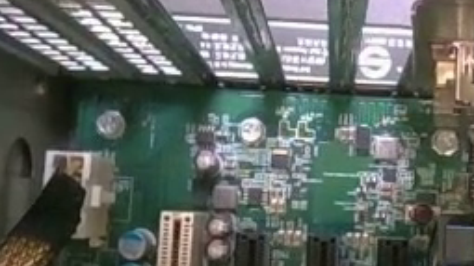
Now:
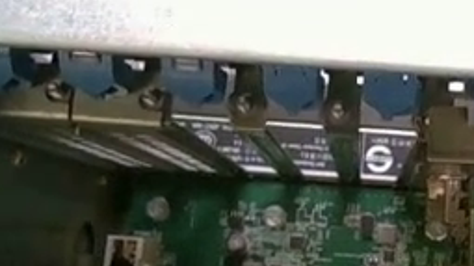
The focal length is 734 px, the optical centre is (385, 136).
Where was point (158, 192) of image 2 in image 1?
[111, 104]
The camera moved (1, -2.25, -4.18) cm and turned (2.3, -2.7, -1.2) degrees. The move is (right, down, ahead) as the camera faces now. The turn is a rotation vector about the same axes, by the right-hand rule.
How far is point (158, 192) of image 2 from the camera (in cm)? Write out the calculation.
In image 1: (111, 104)
Lens distortion: small
Corrected for the turn = (111, 104) rotated by (-2.3, 2.7, 1.2) degrees = (150, 128)
Disparity in y = 128 - 192 = -64 px
Pixels from centre = 128 - 136 = -8 px
Depth = (focal length · move down - pixels from centre · move ahead) / disparity = (734 · (-2.25) - (-8) · (-4.18)) / (-64) = (-1651.5 - 33.44) / (-64) = -1684.94 / (-64) = 26.3 cm
